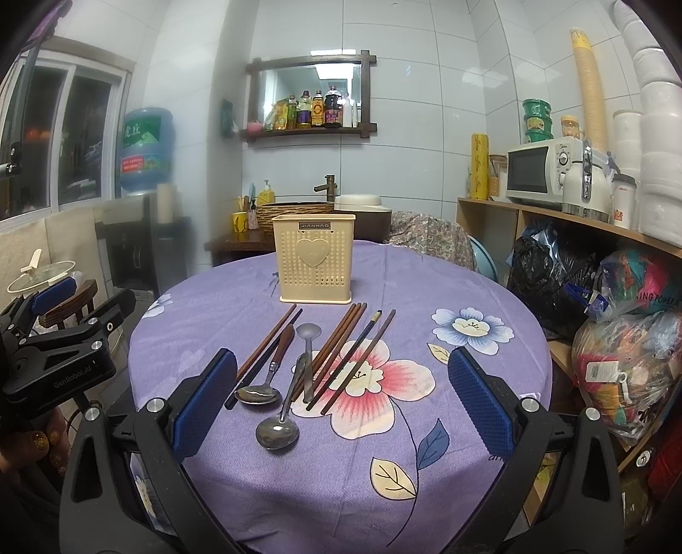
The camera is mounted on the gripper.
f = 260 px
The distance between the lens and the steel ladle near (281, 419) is 21.1 cm.
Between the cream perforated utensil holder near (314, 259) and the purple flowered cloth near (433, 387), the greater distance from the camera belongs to the cream perforated utensil holder.
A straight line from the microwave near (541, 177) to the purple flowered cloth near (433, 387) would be 94.8 cm long.
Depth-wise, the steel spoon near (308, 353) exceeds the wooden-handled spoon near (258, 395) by 9.7 cm.
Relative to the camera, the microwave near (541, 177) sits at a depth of 73.1 cm.
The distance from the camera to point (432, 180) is 138.4 cm.
